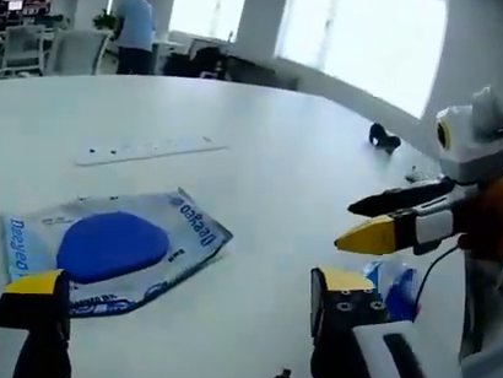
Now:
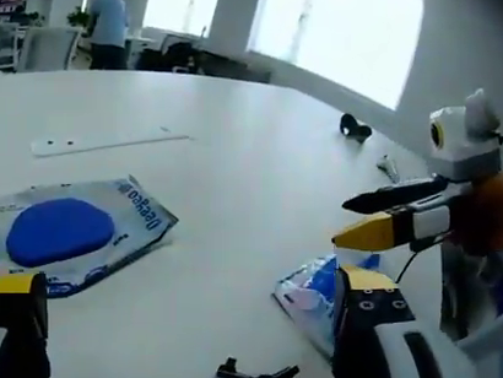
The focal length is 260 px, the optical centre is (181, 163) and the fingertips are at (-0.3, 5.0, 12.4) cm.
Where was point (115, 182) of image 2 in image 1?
[166, 195]
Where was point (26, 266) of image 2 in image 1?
[79, 283]
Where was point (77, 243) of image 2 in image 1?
[132, 259]
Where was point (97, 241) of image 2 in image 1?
[152, 256]
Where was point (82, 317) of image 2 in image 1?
[138, 332]
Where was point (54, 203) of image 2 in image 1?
[104, 216]
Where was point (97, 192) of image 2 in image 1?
[148, 205]
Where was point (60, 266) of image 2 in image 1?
[116, 283]
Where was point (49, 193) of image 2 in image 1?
[98, 206]
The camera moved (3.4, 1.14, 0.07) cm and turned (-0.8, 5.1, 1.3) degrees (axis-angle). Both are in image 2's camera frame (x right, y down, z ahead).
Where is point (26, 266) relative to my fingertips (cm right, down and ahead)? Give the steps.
Same point in image 1: (79, 283)
Lens distortion: too large to triangulate
Depth ≈ 18.4 cm
Right of the camera ≈ -13.5 cm
Down from the camera ≈ 9.0 cm
From the fingertips = (right, down, depth) - fingertips = (-13.5, 9.0, 18.4) - (-0.3, 5.0, 12.4) = (-13.2, 4.0, 6.0) cm
Between the fingers? no
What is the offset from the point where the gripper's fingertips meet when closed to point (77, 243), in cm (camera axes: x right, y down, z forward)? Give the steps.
Same point in image 1: (132, 259)
Lens distortion: too large to triangulate
Depth ≈ 21.7 cm
Right of the camera ≈ -9.5 cm
Down from the camera ≈ 7.3 cm
From the fingertips = (right, down, depth) - fingertips = (-9.5, 7.3, 21.7) - (-0.3, 5.0, 12.4) = (-9.2, 2.3, 9.3) cm
Between the fingers? no
